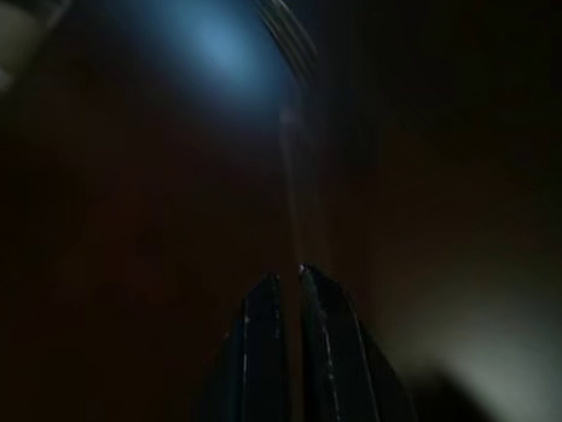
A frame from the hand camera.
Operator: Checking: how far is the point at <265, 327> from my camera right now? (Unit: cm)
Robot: Approximately 8.7cm
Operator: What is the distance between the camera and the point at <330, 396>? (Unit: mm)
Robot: Approximately 73mm
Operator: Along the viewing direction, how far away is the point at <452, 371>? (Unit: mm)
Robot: Approximately 137mm
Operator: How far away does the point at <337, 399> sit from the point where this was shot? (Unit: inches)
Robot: Approximately 2.8in
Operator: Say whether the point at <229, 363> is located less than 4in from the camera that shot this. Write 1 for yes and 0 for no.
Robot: 1
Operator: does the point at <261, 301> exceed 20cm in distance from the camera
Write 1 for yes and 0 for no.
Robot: 0
